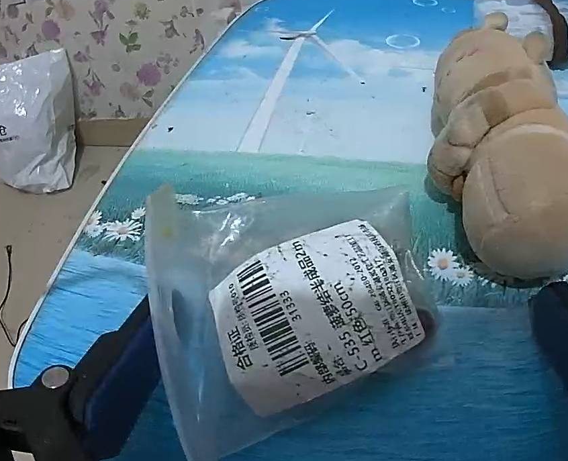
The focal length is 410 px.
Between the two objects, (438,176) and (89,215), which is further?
(89,215)

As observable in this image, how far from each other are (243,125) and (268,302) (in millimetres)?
113

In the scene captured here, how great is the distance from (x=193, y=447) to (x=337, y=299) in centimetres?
5.4

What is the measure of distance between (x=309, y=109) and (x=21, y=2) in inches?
41.23

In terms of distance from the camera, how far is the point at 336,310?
9.2cm

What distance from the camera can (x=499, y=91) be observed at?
0.339 feet

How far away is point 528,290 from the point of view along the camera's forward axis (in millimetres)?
111

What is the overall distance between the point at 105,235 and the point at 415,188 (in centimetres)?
12.1

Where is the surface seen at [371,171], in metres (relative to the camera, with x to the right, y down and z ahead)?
(0.034, -0.023, 0.155)

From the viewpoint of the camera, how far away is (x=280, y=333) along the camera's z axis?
0.092 m

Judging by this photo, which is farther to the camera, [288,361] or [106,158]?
[106,158]

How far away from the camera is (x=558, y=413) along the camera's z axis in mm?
86

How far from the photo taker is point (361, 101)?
0.614 ft

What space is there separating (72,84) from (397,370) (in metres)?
1.137

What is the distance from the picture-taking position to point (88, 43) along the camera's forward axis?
86.0cm

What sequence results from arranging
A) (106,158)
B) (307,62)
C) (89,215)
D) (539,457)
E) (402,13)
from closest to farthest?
(539,457), (89,215), (307,62), (402,13), (106,158)

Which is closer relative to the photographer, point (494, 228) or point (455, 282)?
point (494, 228)

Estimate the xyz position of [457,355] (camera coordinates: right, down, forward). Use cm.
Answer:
(4.7, 3.7, 10.4)

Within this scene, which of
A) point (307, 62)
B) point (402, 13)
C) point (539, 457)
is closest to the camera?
point (539, 457)

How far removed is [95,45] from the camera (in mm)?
861

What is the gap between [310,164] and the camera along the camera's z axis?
16.3 centimetres

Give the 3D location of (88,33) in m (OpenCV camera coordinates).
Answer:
(-0.496, -0.446, 0.836)

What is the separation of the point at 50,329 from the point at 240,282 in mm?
82
